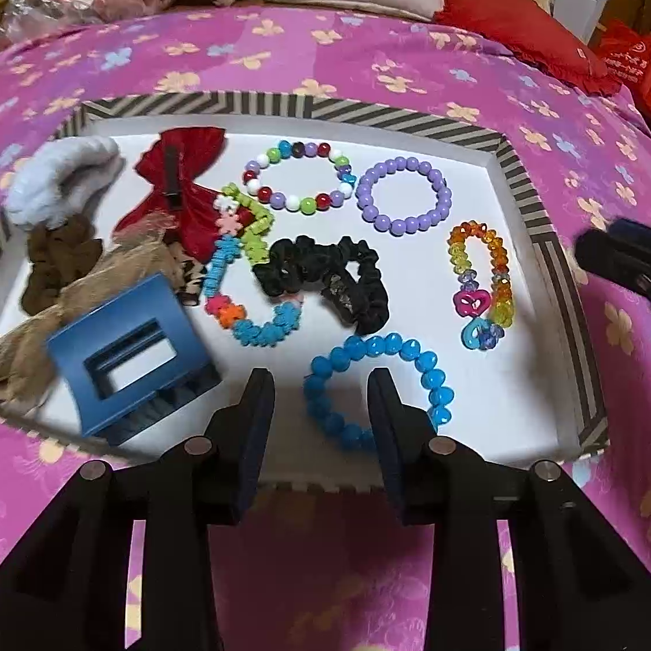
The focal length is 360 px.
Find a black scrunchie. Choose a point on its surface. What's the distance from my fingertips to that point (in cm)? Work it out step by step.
Where the fingertips would meet: pixel (322, 380), depth ≈ 13.1 cm
Black scrunchie: pixel (297, 262), depth ≈ 16.1 cm
Ahead = object depth − fingertip depth = 16.1 − 13.1 = 3.0 cm
Right of the fingertips ≈ -1.1 cm
Down from the fingertips ≈ -4.6 cm
Total distance = √(ahead² + right² + down²) = √(3.0² + (-1.1)² + (-4.6)²) = 5.6 cm
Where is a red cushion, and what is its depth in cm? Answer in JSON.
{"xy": [503, 14], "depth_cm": 49.6}
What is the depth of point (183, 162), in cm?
20.0
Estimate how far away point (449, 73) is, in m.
0.359
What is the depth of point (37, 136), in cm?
23.8
